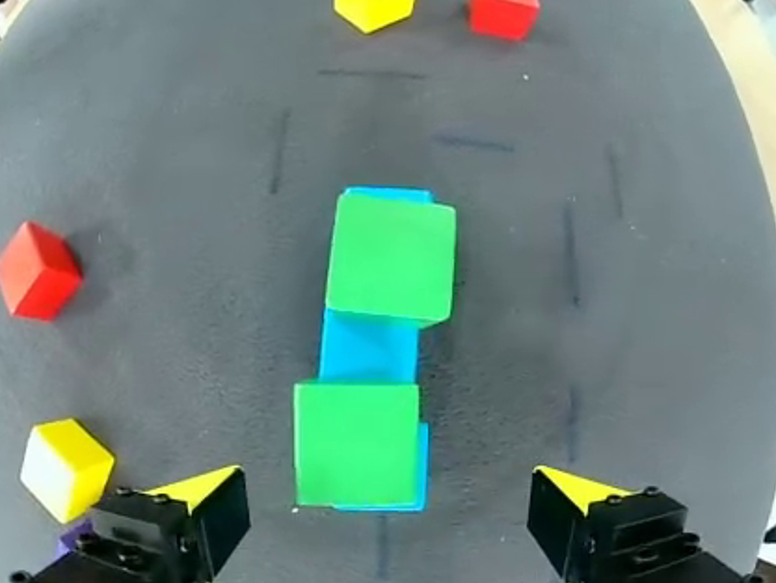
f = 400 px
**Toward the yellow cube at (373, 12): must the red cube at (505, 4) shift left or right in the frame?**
left

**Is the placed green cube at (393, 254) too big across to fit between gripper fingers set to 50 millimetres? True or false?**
false

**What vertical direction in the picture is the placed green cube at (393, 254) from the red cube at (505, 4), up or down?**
down

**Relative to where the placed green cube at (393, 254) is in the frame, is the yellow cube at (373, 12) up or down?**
up

